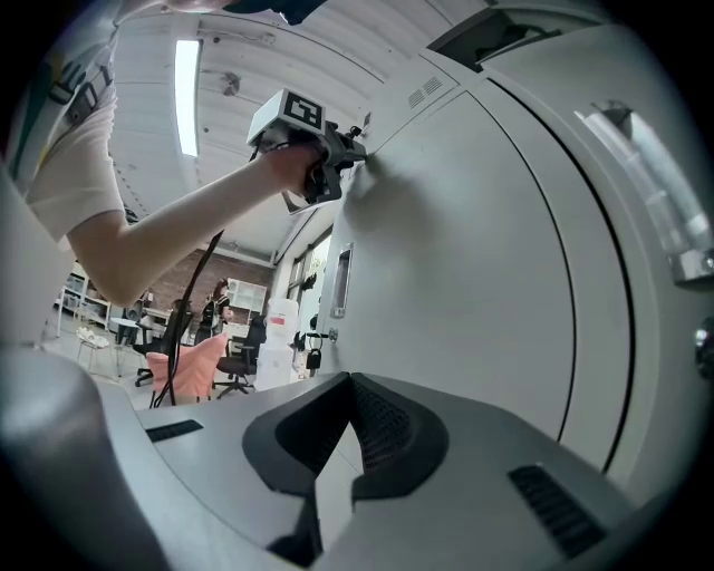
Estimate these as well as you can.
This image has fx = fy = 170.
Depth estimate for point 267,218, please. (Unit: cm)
Approximately 274.9cm.
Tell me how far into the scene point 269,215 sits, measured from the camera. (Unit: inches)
It's 105.4in away.
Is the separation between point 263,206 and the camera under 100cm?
No
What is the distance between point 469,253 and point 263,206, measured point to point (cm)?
About 311.6cm.
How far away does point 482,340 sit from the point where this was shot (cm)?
Roughly 8.0cm.
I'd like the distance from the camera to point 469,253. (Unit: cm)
Close to 9.8cm.
